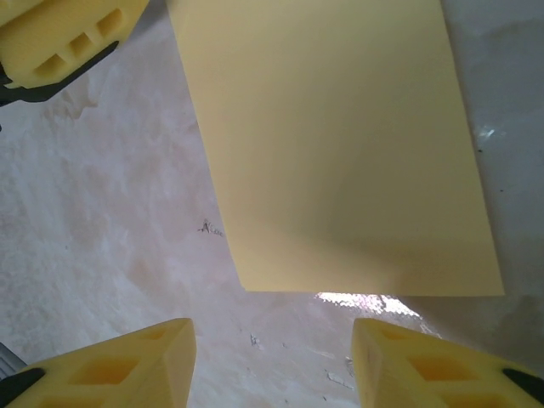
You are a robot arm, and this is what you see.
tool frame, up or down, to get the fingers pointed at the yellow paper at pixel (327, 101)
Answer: up
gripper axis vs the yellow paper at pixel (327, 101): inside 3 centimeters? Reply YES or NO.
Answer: NO
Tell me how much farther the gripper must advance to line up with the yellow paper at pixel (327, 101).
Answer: approx. 3.8 centimeters
